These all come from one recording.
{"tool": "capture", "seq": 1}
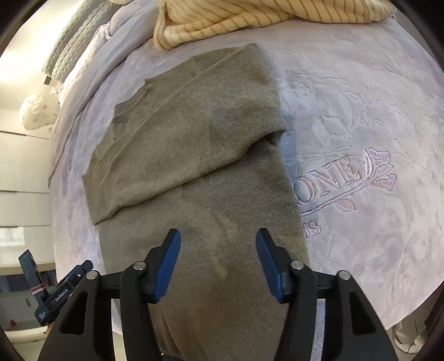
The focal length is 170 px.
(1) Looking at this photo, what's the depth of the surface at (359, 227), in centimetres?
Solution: 13.0
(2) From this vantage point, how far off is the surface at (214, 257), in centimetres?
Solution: 17.3
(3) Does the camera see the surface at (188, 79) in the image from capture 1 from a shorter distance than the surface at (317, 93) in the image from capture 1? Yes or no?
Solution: No
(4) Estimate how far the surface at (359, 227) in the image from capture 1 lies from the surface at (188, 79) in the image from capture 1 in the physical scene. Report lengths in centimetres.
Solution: 28.5
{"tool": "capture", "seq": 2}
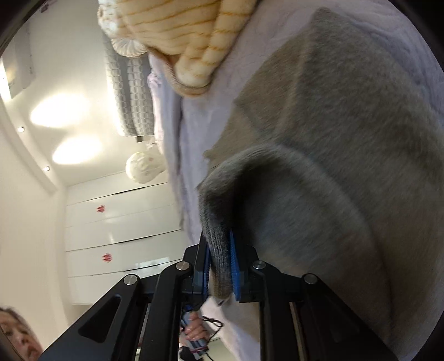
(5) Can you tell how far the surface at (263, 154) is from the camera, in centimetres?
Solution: 10.5
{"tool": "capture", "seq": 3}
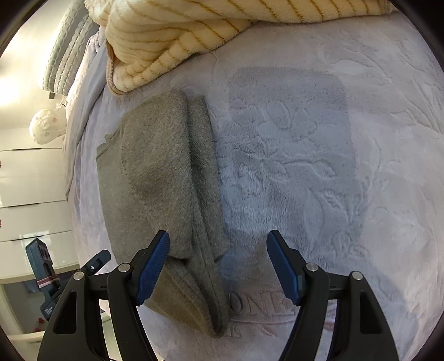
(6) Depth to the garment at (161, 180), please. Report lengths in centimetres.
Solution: 15.4
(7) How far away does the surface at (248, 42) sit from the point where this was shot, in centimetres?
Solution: 13.0
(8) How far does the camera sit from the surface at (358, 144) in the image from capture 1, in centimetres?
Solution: 14.1
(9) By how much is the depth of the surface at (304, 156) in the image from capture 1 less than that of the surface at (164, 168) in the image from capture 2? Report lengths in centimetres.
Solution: 207.8
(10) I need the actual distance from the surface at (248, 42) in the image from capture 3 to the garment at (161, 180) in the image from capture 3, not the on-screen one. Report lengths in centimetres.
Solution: 17.2
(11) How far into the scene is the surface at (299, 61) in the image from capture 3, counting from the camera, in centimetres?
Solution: 10.7
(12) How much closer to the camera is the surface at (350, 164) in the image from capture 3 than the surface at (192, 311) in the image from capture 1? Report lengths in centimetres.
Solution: 7.9
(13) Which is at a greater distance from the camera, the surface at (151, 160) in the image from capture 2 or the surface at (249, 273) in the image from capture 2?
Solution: surface at (151, 160) in the image from capture 2
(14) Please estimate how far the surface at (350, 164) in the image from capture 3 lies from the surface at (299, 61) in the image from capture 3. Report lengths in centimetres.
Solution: 9.9
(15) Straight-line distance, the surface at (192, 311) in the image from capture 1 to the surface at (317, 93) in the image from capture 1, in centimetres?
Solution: 32.1
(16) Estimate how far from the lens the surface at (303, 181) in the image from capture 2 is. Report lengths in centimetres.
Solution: 9.4
